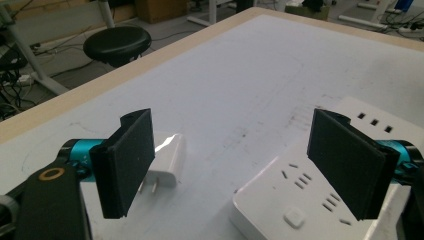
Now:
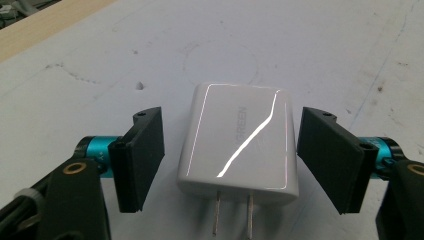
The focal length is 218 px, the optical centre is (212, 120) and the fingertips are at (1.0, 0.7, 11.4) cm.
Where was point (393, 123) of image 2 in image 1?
[244, 152]
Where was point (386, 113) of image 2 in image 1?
[242, 147]
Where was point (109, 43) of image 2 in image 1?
[106, 112]
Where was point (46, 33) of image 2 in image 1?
[70, 105]
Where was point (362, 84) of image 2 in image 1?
[235, 133]
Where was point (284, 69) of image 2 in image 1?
[197, 125]
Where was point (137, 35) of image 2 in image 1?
[122, 107]
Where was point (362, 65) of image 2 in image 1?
[239, 123]
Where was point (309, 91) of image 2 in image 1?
[206, 137]
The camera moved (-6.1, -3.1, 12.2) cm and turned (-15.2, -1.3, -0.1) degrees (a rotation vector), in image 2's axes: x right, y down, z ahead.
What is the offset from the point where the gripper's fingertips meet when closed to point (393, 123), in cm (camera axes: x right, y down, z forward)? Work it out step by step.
In image 1: (244, 152)
Lens distortion: small
With the camera's turn undone = (244, 152) rotated by (15.2, 1.3, 0.1) degrees = (249, 94)
Shift in x = 249 - 393 = -144 px
Pixels from centre = 249 - 212 = 37 px
Depth = (focal length · move right - pixels from centre · move ahead) / shift = (218 · (-6.1) - 37 · 12.2) / (-144) = (-1329.8 - 451.4) / (-144) = -1781.2 / (-144) = 12.4 cm
Right of the camera = (x - centre x) · depth / focal length = (393 - 212) · 12.4 / 218 = 10.3 cm
Down from the camera = (y - centre y) · depth / focal length = (123 - 120) · 12.4 / 218 = 0.2 cm
From the fingertips = (right, down, depth) - fingertips = (10.3, 0.2, 12.4) - (1.0, 0.7, 11.4) = (9.3, -0.5, 1.0) cm
Would closing now pinch that exact spot? no
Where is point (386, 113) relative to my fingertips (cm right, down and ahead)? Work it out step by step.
In image 1: (242, 147)
Lens distortion: small
With the camera's turn undone = (242, 147) rotated by (15.2, 1.3, 0.1) degrees = (247, 89)
Shift in x = 247 - 386 = -139 px
Pixels from centre = 247 - 212 = 35 px
Depth = (focal length · move right - pixels from centre · move ahead) / shift = (218 · (-6.1) - 35 · 12.2) / (-139) = (-1329.8 - 427) / (-139) = -1756.8 / (-139) = 12.6 cm
Right of the camera ≈ 10.2 cm
Down from the camera ≈ -0.4 cm
From the fingertips = (right, down, depth) - fingertips = (10.2, -0.4, 12.6) - (1.0, 0.7, 11.4) = (9.2, -1.1, 1.2) cm
Would closing now pinch that exact spot? no
